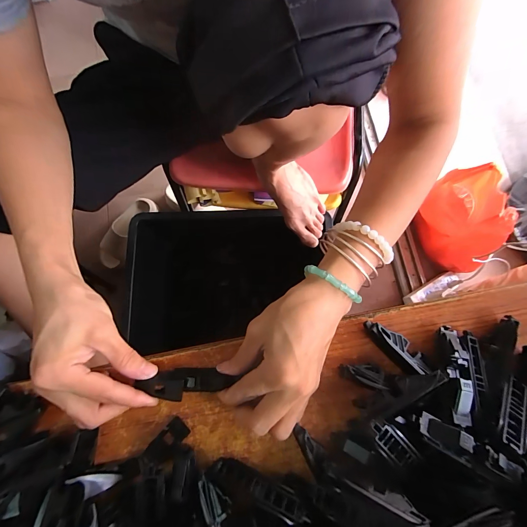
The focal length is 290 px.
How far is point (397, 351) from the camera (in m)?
0.248
